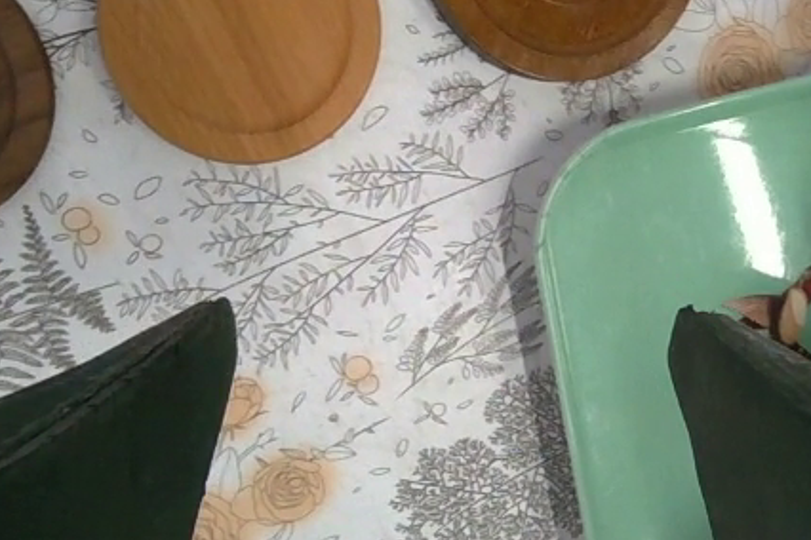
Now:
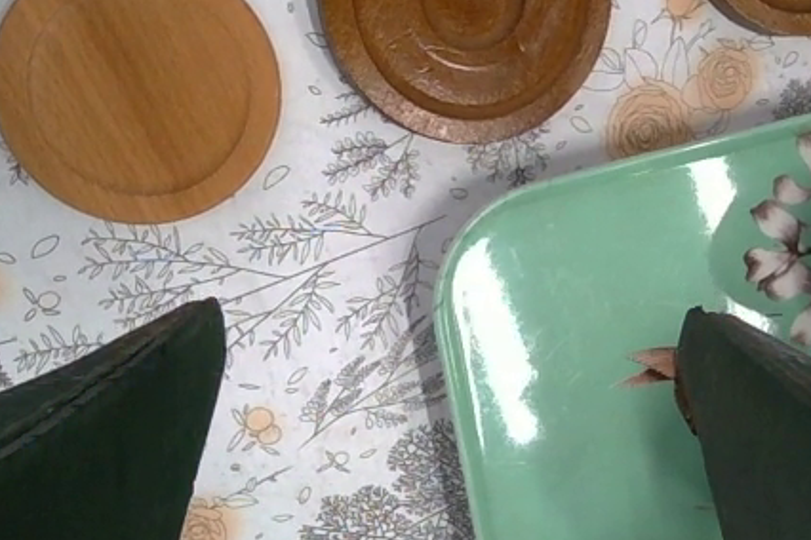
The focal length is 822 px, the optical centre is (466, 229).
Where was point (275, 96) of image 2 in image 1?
[374, 34]
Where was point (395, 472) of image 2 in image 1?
[491, 424]
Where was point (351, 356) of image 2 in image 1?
[448, 303]
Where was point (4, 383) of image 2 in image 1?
[103, 330]
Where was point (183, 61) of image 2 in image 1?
out of view
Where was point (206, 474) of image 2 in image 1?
[303, 426]
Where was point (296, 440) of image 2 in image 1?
[393, 390]
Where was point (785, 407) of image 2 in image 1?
on the gripper
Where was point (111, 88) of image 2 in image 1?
[215, 24]
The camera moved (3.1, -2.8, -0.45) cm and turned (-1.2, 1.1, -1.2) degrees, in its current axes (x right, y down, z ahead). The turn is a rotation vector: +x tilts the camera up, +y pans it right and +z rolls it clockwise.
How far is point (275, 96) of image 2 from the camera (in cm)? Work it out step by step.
In image 1: (374, 34)
Lens distortion: small
Without the rotation = (374, 34) rotated by (1.2, -1.1, 1.2) degrees = (362, 13)
Disparity in x = 362 − 275 = 87 px
Pixels from centre = 362 − 466 = -104 px
Depth = (focal length × move right − pixels from centre × move ahead) ÷ disparity = (822 × 3.1 − (-104) × (-0.45)) ÷ 87 = (2548.2 − 46.8) ÷ 87 = 2501.4 ÷ 87 = 28.8 cm
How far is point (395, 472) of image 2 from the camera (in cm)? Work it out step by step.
In image 1: (491, 424)
Lens distortion: small
Without the rotation = (491, 424) rotated by (1.2, -1.1, 1.2) degrees = (471, 406)
Disparity in x = 471 − 395 = 76 px
Pixels from centre = 471 − 466 = 5 px
Depth = (focal length × move right − pixels from centre × move ahead) ÷ disparity = (822 × 3.1 − 5 × (-0.45)) ÷ 76 = (2548.2 − (-2.25)) ÷ 76 = 2550.45 ÷ 76 = 33.6 cm
